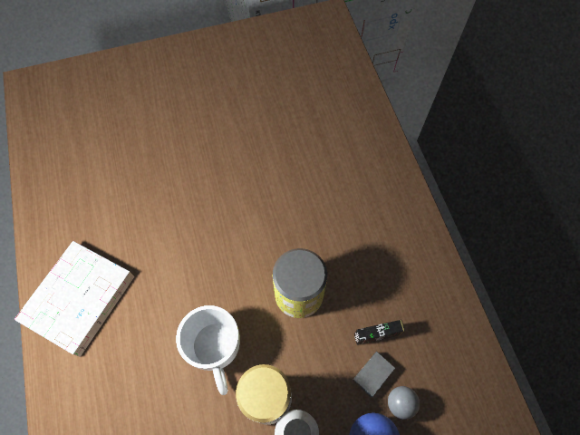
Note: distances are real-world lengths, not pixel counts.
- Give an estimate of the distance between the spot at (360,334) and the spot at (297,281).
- 12.8 cm
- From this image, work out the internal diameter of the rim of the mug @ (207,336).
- 7.4 cm
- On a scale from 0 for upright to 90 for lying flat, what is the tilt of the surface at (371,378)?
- 90°
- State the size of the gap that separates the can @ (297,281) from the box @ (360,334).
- 6.4 cm
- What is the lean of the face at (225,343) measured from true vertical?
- 90°
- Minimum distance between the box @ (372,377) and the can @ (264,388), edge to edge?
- 9.0 cm
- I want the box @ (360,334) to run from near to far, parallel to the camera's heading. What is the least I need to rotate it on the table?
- 78°
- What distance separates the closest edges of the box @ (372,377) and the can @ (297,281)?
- 10.3 cm
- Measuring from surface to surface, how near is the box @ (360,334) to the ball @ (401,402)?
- 7.0 cm
